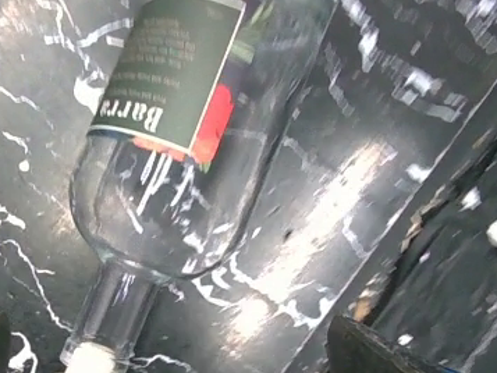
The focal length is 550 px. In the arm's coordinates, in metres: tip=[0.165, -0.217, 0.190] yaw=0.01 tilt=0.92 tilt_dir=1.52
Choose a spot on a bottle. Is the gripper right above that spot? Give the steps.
Bottle: pixel (230, 25)
Going straight down, the gripper lands at: (148, 305)
Offset right in the picture ≈ 0.032 m
Offset up in the picture ≈ 0.123 m
Picture right, in the arm's axes = (cos(yaw), sin(yaw)) = (cos(0.01), sin(0.01)) = (1.000, 0.010)
Picture up, in the arm's axes = (-sin(yaw), cos(yaw)) = (-0.010, 1.000)
Move = offset right · picture right + offset up · picture up = 0.032 · (1.000, 0.010) + 0.123 · (-0.010, 1.000) = (0.031, 0.123) m
New position = tip + move = (0.165, -0.217) + (0.031, 0.123) = (0.196, -0.094) m
Length of the move = √(0.031² + 0.123²) = 0.127 m
Lined up (within 0.02 m)? 0.127 ≥ 0.02, so no
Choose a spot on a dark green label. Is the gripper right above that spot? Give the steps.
Dark green label: pixel (164, 78)
Going straight down, the gripper lands at: (148, 305)
Offset right in the picture ≈ 0.004 m
Offset up in the picture ≈ 0.100 m
Picture right, in the arm's axes = (cos(yaw), sin(yaw)) = (cos(0.01), sin(0.01)) = (1.000, 0.010)
Picture up, in the arm's axes = (-sin(yaw), cos(yaw)) = (-0.010, 1.000)
Move = offset right · picture right + offset up · picture up = 0.004 · (1.000, 0.010) + 0.100 · (-0.010, 1.000) = (0.003, 0.100) m
New position = tip + move = (0.165, -0.217) + (0.003, 0.100) = (0.168, -0.117) m
Length of the move = √(0.003² + 0.100²) = 0.100 m
Lined up (within 0.02 m)? 0.100 ≥ 0.02, so no
